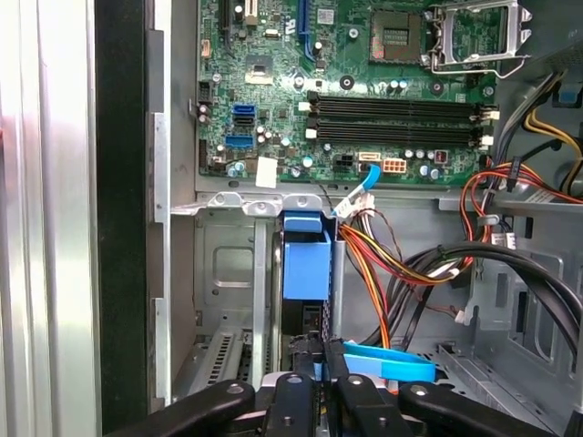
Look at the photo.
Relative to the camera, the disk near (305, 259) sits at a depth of 0.17m.
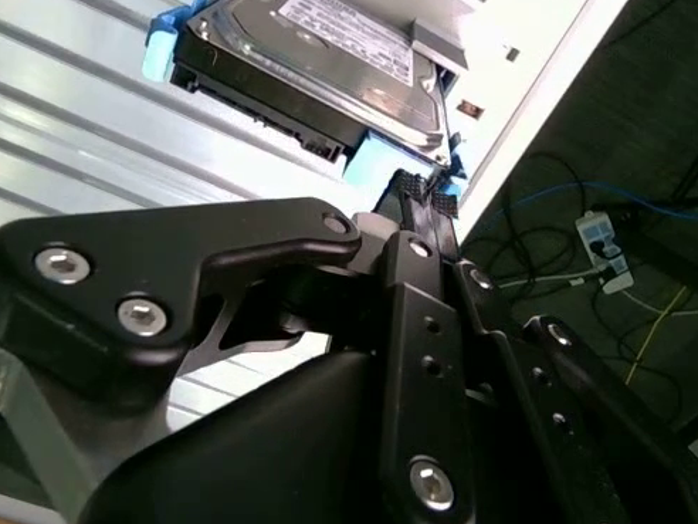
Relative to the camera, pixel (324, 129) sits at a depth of 0.19m.
